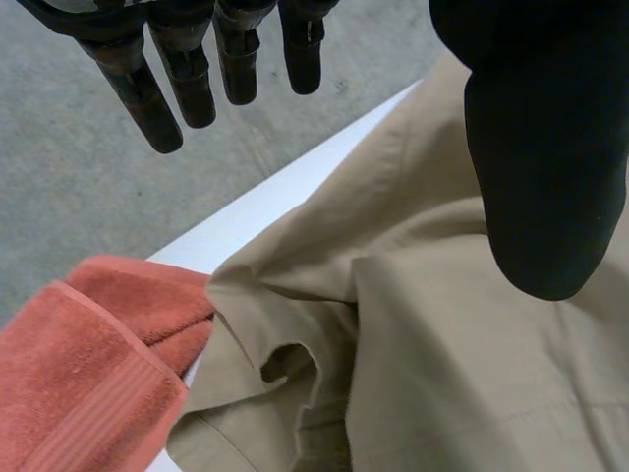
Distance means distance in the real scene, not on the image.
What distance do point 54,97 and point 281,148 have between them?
14.30 inches

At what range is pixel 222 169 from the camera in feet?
2.282

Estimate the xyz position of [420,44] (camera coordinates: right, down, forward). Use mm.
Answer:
(216, -402, 791)

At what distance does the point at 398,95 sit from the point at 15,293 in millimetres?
780

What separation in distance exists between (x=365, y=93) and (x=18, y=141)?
0.593m

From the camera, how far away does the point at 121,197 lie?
2.091 feet

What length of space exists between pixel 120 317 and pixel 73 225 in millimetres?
366

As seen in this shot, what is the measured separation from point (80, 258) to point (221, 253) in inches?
10.20

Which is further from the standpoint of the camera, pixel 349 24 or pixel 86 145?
pixel 349 24

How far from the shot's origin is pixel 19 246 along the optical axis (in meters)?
0.596

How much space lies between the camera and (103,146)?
1.982ft

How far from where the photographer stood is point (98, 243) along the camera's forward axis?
2.113 feet

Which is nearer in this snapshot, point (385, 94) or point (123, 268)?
point (123, 268)

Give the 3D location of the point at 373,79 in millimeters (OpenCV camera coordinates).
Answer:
(117, -321, 770)

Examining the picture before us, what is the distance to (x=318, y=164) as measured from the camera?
70.0 centimetres

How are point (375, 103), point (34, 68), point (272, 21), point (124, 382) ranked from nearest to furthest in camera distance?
point (124, 382) → point (34, 68) → point (272, 21) → point (375, 103)

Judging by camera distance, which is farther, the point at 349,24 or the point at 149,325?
the point at 349,24

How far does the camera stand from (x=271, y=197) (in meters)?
0.669

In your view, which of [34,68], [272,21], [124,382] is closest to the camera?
[124,382]

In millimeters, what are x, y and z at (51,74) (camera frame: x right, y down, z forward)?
(-379, -237, 549)

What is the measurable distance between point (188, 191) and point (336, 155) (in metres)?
0.273

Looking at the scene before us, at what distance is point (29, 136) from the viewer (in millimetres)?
560

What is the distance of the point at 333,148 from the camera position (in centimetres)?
72.7
